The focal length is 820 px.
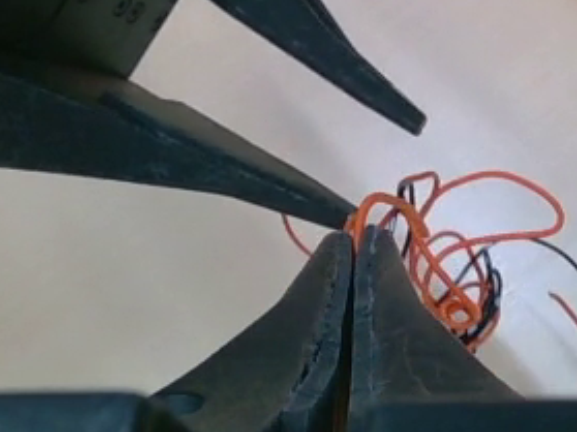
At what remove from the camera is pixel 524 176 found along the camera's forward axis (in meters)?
0.36

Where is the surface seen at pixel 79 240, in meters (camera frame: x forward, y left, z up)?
(0.431, 0.104, -0.012)

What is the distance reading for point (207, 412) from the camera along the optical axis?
7.3 centimetres

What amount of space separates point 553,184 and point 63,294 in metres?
0.24

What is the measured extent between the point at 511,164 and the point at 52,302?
0.765 feet

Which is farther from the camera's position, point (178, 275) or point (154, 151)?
point (178, 275)

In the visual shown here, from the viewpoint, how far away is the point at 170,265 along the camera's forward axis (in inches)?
16.00

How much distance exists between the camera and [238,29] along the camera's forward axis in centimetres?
44.6

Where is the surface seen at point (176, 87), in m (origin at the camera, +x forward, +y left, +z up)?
(0.445, 0.059, 0.069)

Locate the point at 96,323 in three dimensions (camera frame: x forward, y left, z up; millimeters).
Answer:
(409, 90, -50)

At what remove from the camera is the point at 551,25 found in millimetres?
380

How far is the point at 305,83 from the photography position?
0.42m

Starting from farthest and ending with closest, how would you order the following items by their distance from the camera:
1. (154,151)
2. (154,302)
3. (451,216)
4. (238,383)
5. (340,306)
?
1. (154,302)
2. (451,216)
3. (154,151)
4. (340,306)
5. (238,383)

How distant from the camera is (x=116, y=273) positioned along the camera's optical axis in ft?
1.36

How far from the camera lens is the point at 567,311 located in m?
0.33

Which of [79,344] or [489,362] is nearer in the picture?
[489,362]

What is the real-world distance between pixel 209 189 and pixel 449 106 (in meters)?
0.21

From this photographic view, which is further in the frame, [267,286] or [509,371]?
[267,286]

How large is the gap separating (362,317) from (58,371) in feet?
1.09

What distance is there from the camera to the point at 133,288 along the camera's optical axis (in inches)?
16.10

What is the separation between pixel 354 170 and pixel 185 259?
0.09 meters

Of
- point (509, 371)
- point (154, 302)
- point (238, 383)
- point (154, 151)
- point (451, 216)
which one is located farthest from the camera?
point (154, 302)
